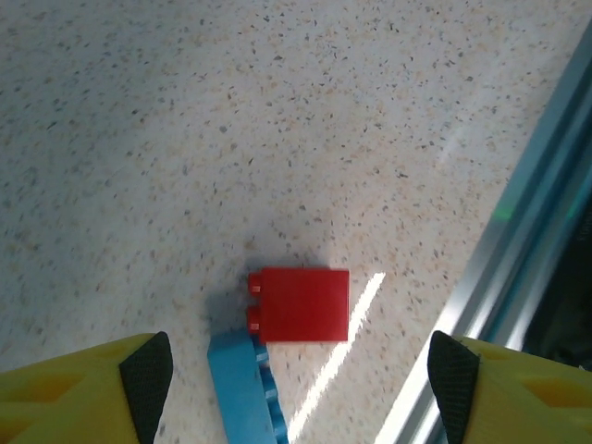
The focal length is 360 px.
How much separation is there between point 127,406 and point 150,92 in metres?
0.156

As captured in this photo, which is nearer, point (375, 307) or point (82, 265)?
point (82, 265)

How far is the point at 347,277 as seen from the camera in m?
0.157

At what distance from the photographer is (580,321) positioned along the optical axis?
20.3 centimetres

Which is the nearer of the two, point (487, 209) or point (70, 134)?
point (70, 134)

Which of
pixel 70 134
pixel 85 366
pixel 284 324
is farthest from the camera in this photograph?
pixel 70 134

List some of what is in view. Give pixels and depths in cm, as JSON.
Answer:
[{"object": "red lego", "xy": [301, 303], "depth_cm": 15.3}, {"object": "blue lego", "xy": [245, 393], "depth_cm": 14.6}, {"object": "table", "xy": [231, 111], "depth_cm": 18.7}]

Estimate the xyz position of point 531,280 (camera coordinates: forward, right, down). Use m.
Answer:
(0.212, 0.140, 0.035)

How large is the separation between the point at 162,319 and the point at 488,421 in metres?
0.146

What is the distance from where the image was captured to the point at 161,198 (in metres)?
0.177

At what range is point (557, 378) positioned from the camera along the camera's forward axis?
0.068m

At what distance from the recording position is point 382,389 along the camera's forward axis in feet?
0.615

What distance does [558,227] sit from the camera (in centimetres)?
21.8

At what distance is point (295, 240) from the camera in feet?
0.613

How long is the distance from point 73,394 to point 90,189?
13.4 cm

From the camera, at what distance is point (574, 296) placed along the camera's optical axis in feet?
0.673

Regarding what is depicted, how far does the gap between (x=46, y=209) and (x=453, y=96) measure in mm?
225

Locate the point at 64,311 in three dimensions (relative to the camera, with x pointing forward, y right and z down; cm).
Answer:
(16.5, -10.7, 4.1)
